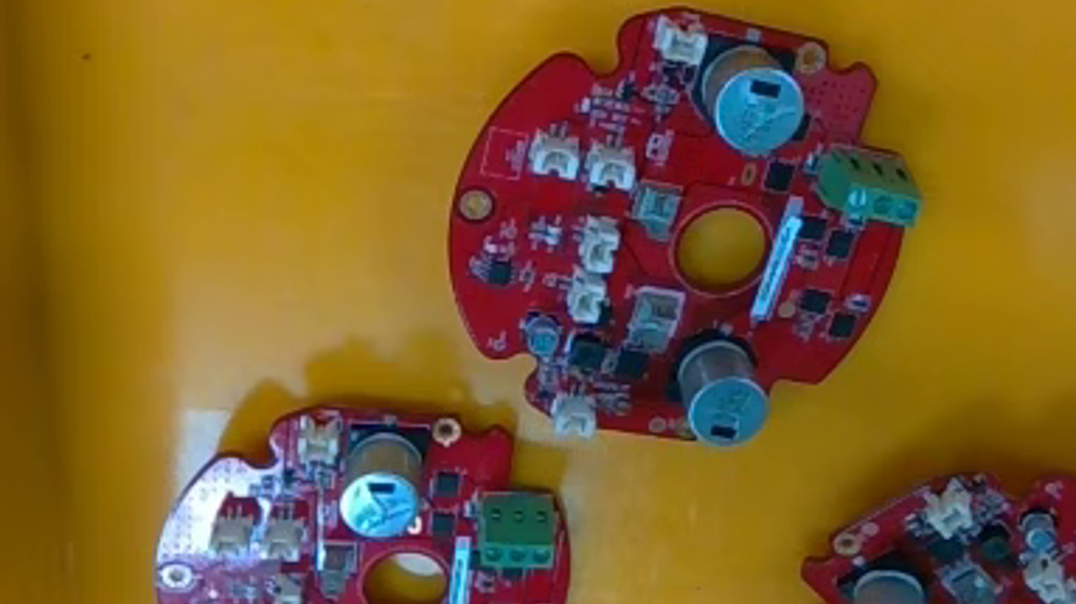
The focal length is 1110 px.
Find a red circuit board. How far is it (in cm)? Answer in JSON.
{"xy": [290, 560], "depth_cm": 24.1}
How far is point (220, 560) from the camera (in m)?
0.241
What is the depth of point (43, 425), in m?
0.246
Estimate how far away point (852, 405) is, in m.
0.241
